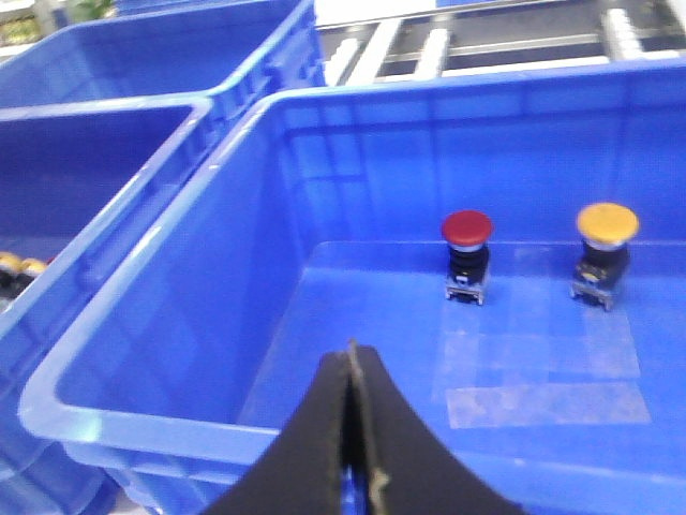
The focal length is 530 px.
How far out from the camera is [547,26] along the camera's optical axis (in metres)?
0.979

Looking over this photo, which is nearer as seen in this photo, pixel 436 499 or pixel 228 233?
pixel 436 499

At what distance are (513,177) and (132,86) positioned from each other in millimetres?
661

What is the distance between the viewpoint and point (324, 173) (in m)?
0.486

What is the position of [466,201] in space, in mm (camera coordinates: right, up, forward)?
(112, 39, 466)

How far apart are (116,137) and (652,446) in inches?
19.77

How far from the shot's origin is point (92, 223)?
1.119ft

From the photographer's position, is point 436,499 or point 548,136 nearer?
point 436,499

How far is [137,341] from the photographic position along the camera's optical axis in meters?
0.289

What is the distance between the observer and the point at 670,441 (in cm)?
32.5

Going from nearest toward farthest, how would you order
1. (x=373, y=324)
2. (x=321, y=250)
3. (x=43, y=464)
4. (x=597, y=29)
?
(x=43, y=464) < (x=373, y=324) < (x=321, y=250) < (x=597, y=29)

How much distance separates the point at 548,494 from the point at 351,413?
0.334ft

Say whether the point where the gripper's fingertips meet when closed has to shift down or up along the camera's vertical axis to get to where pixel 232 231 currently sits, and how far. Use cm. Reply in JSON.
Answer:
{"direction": "up", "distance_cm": 4.2}

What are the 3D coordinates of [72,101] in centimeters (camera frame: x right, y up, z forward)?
(-41.4, 22.2, 82.5)

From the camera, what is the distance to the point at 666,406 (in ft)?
1.124

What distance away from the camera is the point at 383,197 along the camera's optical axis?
1.596ft

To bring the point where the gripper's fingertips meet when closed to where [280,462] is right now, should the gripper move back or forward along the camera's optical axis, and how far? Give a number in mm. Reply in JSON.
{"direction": "back", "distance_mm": 43}

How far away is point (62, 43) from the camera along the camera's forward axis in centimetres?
80.4

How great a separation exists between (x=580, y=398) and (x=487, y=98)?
0.738 feet

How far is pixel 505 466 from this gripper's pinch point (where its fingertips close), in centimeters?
8.2

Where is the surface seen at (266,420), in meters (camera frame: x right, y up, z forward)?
(-0.054, -0.128, 0.387)

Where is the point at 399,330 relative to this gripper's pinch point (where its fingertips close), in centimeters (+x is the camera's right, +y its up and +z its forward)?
(4.6, -3.9, 31.8)

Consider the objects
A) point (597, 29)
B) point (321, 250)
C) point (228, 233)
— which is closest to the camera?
point (228, 233)

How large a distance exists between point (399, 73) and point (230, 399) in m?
0.770

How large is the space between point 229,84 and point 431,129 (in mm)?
200

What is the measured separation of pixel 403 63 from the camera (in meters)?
1.011

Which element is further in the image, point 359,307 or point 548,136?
point 359,307
